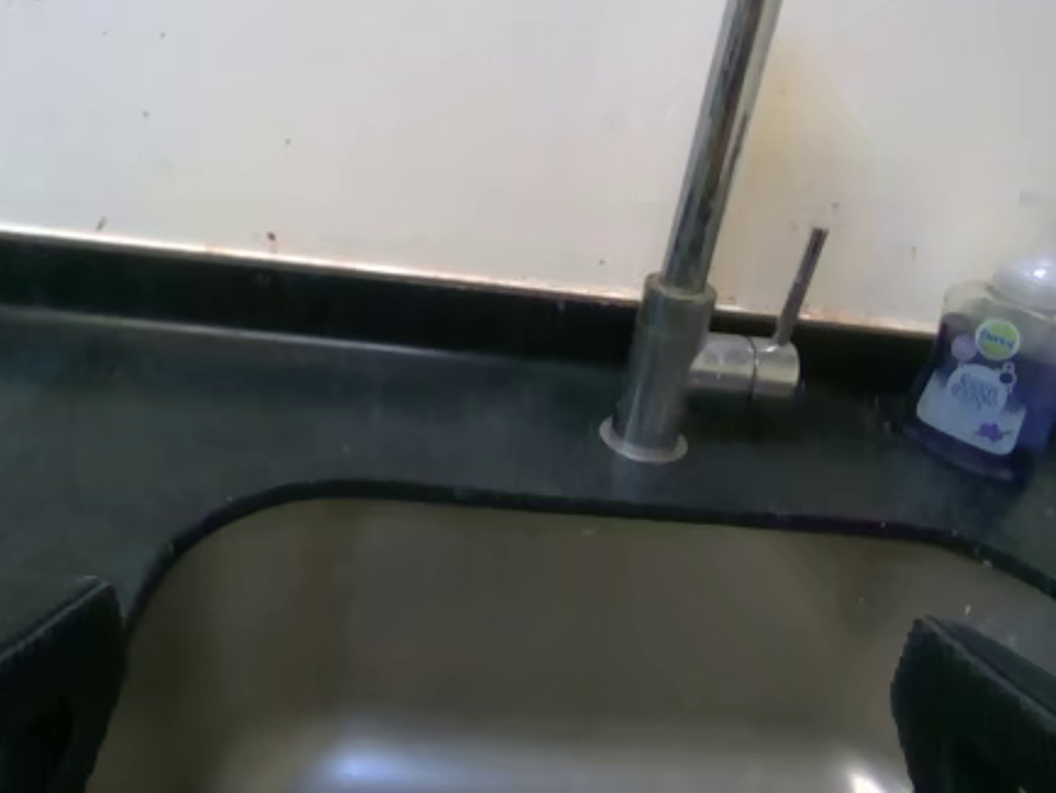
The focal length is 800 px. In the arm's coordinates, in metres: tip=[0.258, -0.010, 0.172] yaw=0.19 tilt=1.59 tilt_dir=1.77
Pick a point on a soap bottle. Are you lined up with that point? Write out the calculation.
Soap bottle: pixel (1013, 352)
Where the gripper would land if lowered straight down: below the picture
Offset right in the picture ≈ 0.272 m
Offset up in the picture ≈ 0.315 m
Picture right, in the arm's axes = (cos(yaw), sin(yaw)) = (cos(0.19), sin(0.19)) = (0.982, 0.189)
Picture up, in the arm's axes = (-sin(yaw), cos(yaw)) = (-0.189, 0.982)
Move = offset right * picture right + offset up * picture up = 0.272 * (0.982, 0.189) + 0.315 * (-0.189, 0.982) = (0.208, 0.361) m
New position = tip + move = (0.258, -0.010) + (0.208, 0.361) = (0.466, 0.351) m
Length of the move = sqrt(0.208^2 + 0.361^2) = 0.417 m
Lined up (within 0.02 m)? 0.417 >= 0.02, so no
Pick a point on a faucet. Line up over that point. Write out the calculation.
Faucet: pixel (684, 362)
Where the gripper would land if lowered straight down: below the picture
Offset right in the picture ≈ 0.090 m
Offset up in the picture ≈ 0.282 m
Picture right, in the arm's axes = (cos(yaw), sin(yaw)) = (cos(0.19), sin(0.19)) = (0.982, 0.189)
Picture up, in the arm's axes = (-sin(yaw), cos(yaw)) = (-0.189, 0.982)
Move = offset right * picture right + offset up * picture up = 0.090 * (0.982, 0.189) + 0.282 * (-0.189, 0.982) = (0.035, 0.294) m
New position = tip + move = (0.258, -0.010) + (0.035, 0.294) = (0.293, 0.284) m
Length of the move = sqrt(0.035^2 + 0.294^2) = 0.296 m
Already lined up (within 0.02 m)? 0.296 >= 0.02, so no
